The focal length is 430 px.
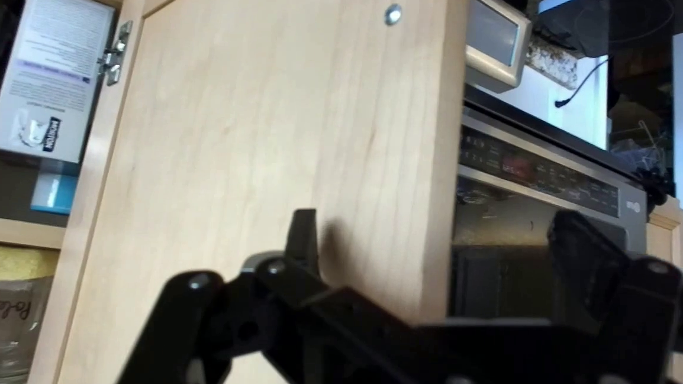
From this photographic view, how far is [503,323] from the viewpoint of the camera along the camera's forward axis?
96mm

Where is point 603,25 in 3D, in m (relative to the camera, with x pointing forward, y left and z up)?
(1.339, -0.826, 0.524)

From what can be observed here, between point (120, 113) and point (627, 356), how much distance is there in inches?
15.09

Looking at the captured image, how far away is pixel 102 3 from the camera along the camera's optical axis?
469mm

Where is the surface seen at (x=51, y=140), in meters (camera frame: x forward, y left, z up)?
(0.429, 0.280, 0.050)

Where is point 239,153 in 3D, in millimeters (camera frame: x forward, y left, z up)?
(227, 52, 20)

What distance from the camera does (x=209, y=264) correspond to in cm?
22.3

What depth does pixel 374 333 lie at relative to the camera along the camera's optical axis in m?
0.084

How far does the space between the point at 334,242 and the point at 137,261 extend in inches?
7.06

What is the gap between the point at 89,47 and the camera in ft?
1.499

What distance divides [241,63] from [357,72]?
0.098 metres

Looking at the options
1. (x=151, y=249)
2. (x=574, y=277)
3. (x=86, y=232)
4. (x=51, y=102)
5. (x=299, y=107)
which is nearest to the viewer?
(x=574, y=277)

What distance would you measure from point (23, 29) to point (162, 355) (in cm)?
47.5

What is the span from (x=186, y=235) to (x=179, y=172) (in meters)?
0.046

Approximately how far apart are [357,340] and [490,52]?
127.2cm

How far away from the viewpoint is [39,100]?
424 mm

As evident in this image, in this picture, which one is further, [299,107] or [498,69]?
[498,69]

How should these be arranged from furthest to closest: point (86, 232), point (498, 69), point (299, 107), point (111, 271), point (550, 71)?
point (550, 71), point (498, 69), point (86, 232), point (111, 271), point (299, 107)

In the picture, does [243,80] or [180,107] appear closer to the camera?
[243,80]

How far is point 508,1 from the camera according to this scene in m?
1.216

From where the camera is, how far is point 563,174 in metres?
0.782

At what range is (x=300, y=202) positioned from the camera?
18.3 centimetres
